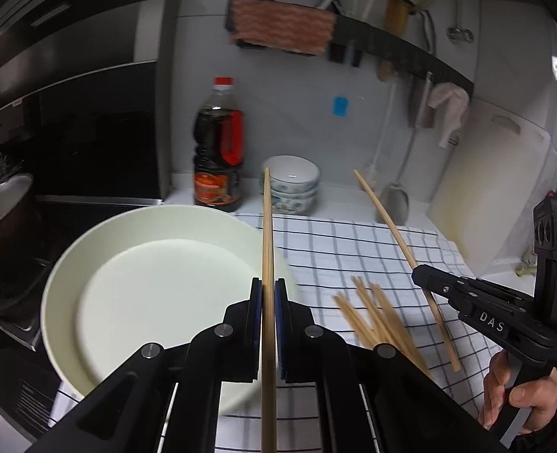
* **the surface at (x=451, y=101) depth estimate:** 364 millimetres
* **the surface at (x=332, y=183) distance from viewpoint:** 556 millimetres
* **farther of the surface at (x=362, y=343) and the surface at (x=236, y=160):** The surface at (x=236, y=160)
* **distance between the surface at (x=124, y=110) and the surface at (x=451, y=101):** 681 millimetres
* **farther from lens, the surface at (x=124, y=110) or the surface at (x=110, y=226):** The surface at (x=124, y=110)
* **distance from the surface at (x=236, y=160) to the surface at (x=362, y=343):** 360 millimetres
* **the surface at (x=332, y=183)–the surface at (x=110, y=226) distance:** 477 millimetres
